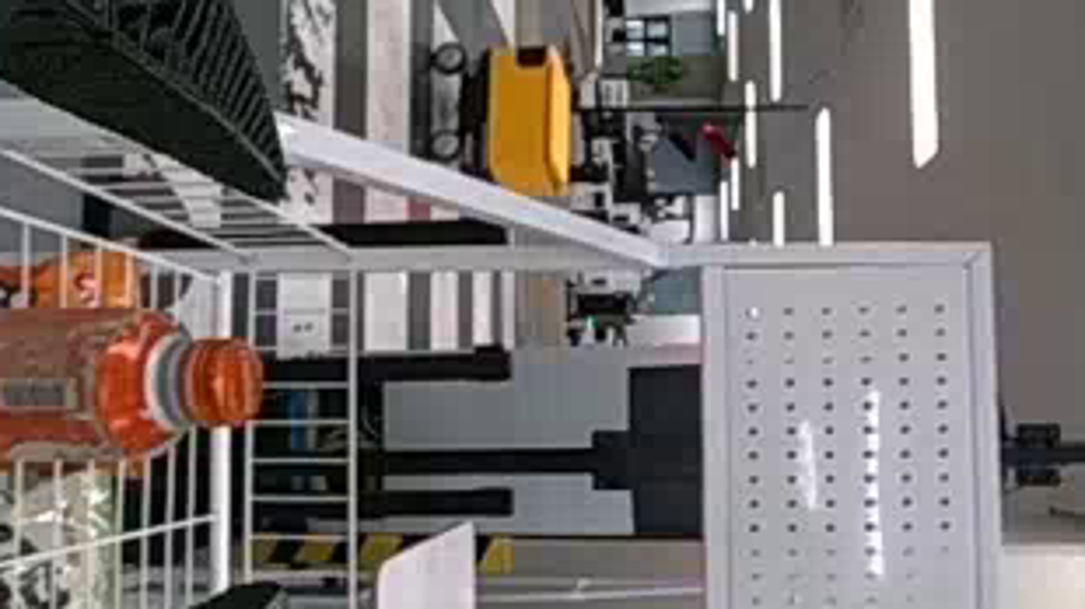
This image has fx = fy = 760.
The barcode is fixed in place; which horizontal direction should the orange cap @ (222, 376) be shifted to reach it?
Answer: Left
Compared with 1.2cm, is the orange cap @ (222, 376) narrower?
Answer: No
